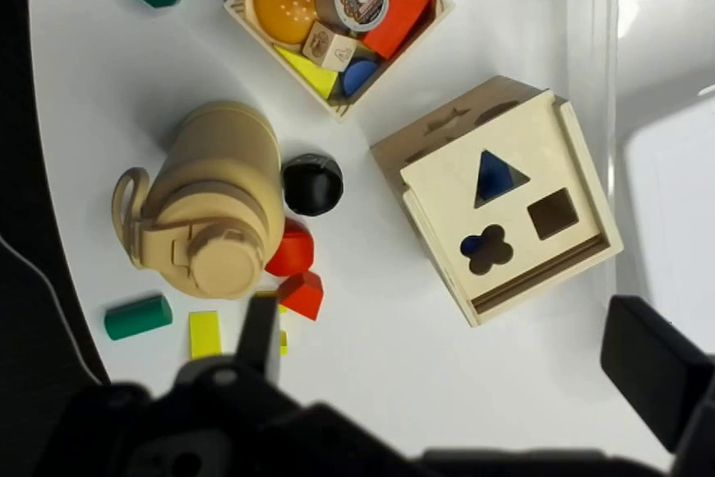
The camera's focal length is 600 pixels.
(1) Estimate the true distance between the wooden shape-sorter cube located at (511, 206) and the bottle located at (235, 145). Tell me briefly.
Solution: roughly 9.0 inches
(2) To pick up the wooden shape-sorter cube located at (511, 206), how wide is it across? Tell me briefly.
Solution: About 5.7 inches, judging by the image.
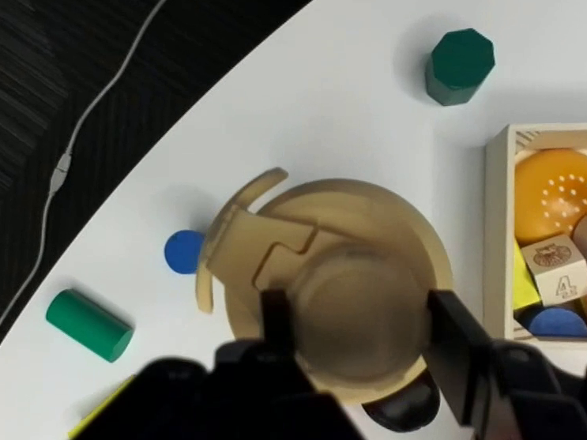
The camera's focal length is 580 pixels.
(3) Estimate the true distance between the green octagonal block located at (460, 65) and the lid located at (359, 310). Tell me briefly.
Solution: roughly 10.5 inches
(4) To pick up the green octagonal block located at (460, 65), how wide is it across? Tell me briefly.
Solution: About 1.5 inches, judging by the image.
